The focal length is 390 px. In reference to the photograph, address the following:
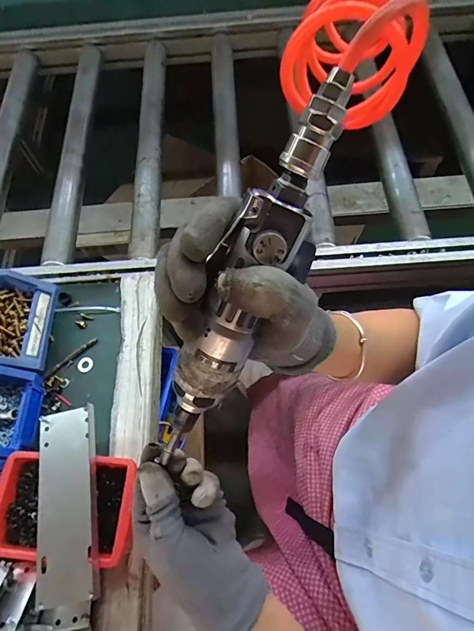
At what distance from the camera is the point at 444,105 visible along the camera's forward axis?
0.851 m

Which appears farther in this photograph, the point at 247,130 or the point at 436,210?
the point at 247,130

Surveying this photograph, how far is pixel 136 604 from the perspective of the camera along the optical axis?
0.397 m

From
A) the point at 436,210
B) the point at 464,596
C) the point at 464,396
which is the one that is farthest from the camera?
the point at 436,210

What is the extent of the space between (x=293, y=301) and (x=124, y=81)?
4.397 ft

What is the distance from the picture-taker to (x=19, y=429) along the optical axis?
17.97 inches

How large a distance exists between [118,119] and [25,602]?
1379mm

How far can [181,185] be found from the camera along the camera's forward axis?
1539 millimetres

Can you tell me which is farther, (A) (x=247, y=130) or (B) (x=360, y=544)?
(A) (x=247, y=130)

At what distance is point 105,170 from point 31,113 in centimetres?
57.5

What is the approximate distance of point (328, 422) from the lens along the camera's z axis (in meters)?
0.601

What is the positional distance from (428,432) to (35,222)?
39.85 inches

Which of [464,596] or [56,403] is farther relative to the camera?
[56,403]

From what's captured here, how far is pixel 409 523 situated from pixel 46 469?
355 mm

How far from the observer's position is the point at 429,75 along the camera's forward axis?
2.945 feet

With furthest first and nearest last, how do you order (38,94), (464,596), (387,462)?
1. (38,94)
2. (387,462)
3. (464,596)

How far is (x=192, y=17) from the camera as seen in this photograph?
3.213 ft

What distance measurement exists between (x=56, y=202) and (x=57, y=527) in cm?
55.3

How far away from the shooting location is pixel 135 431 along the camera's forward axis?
0.474m

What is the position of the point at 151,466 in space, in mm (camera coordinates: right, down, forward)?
(-66, 117, 301)

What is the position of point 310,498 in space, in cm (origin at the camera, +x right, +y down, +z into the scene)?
(10.6, 26.4, 56.1)

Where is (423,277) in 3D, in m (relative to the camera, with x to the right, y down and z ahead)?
(0.297, -0.060, 0.618)

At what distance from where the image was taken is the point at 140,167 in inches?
28.57
